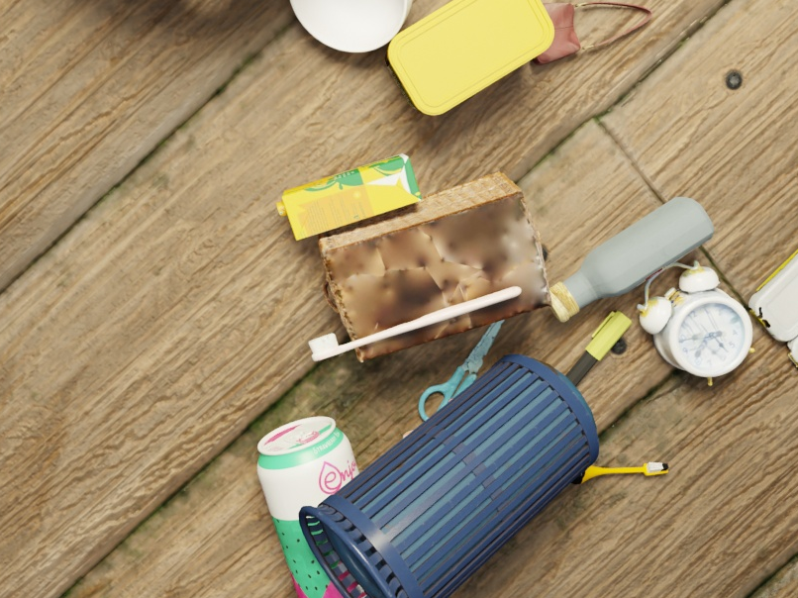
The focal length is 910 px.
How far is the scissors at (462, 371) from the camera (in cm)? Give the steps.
Opposite edges: (504, 321), (417, 409)
Real size across the view ~ 12.0 cm
Size in the image = sqrt((504 - 417)**2 + (409 - 321)**2) = 124 px
Depth = focal length * real size / size in the image = 910 * 12.0 / 124 = 88.1 cm
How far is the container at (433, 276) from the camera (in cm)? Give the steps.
Opposite edges: (331, 304), (538, 233)
Real size across the view ~ 19.5 cm
Size in the image = sqrt((538 - 331)**2 + (304 - 233)**2) = 219 px
Depth = focal length * real size / size in the image = 910 * 19.5 / 219 = 81.0 cm
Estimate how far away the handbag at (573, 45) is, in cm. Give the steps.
Opposite edges: (550, 19), (652, 15)
Real size across the view ~ 9.4 cm
Size in the image = sqrt((652 - 550)**2 + (19 - 15)**2) = 102 px
Depth = focal length * real size / size in the image = 910 * 9.4 / 102 = 83.9 cm
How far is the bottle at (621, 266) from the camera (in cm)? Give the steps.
Opposite edges: (552, 308), (705, 210)
Real size across the view ~ 17.0 cm
Size in the image = sqrt((705 - 552)**2 + (308 - 210)**2) = 182 px
Depth = focal length * real size / size in the image = 910 * 17.0 / 182 = 85.0 cm
